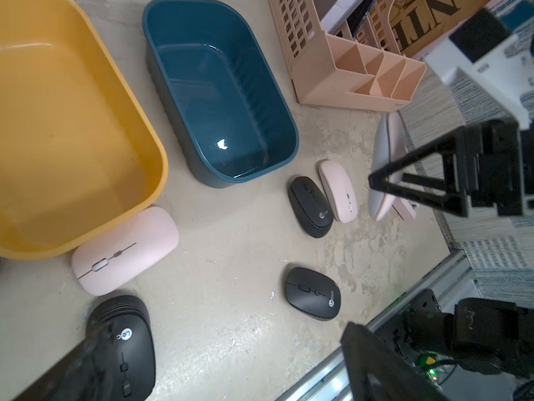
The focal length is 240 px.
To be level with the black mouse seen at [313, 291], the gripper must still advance 18.4 centimeters.
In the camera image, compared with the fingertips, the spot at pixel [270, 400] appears lower.
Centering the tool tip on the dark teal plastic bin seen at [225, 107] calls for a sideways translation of 1.7 centimeters left.
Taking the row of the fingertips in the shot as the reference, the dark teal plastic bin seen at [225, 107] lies above it.
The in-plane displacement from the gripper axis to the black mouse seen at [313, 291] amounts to 10.9 centimeters right and 17.1 centimeters down.
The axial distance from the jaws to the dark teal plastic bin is 33.7 centimeters.
